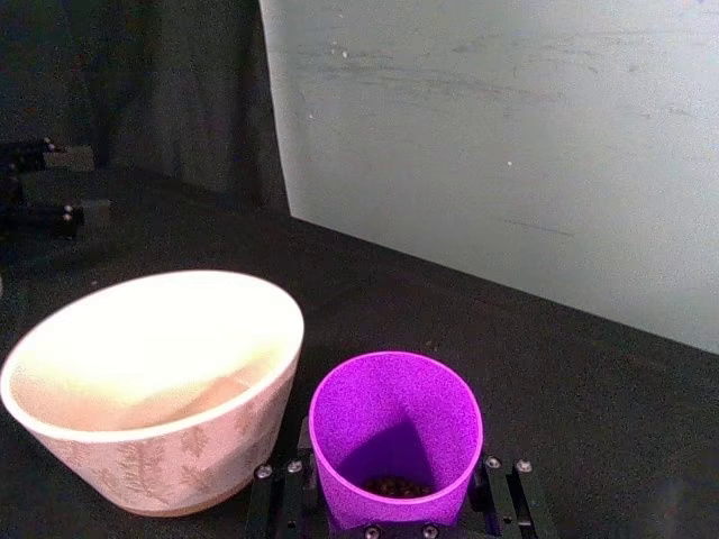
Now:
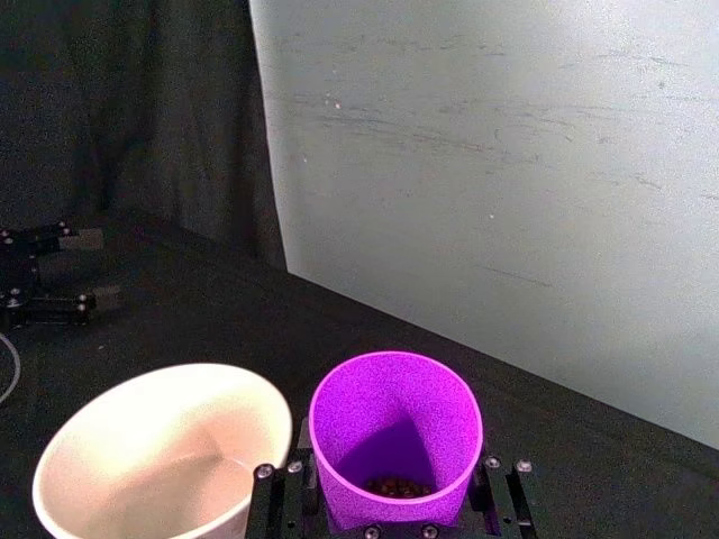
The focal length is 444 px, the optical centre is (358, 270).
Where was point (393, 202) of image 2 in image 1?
[404, 155]
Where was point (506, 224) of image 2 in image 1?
[524, 170]
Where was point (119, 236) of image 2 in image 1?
[117, 188]
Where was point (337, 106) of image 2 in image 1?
[344, 54]
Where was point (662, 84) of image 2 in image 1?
out of view
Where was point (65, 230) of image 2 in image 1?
[51, 146]
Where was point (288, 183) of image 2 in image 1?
[293, 142]
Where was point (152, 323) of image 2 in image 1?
[149, 262]
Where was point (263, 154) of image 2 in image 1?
[267, 107]
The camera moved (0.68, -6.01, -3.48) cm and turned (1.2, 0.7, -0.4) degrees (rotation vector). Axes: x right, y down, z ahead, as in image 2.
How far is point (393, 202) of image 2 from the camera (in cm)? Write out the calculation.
Same point in image 1: (404, 155)
Lens distortion: small
Corrected for the turn = (404, 155) rotated by (-1.2, -0.7, 0.4) degrees = (399, 165)
Parallax in y = 165 - 202 = -37 px
Pixels from centre = 165 - 270 = -105 px
Depth = (focal length * move down - pixels from centre * move ahead) / parallax = (444 * (-6.01) - (-105) * (-3.48)) / (-37) = (-2668.44 - 365.4) / (-37) = -3033.84 / (-37) = 82.0 cm
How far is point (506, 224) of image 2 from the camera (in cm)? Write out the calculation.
Same point in image 1: (524, 170)
Lens distortion: small
Corrected for the turn = (524, 170) rotated by (-1.2, -0.7, 0.4) degrees = (518, 181)
Parallax in y = 181 - 224 = -43 px
Pixels from centre = 181 - 270 = -89 px
Depth = (focal length * move down - pixels from centre * move ahead) / parallax = (444 * (-6.01) - (-89) * (-3.48)) / (-43) = (-2668.44 - 309.72) / (-43) = -2978.16 / (-43) = 69.3 cm
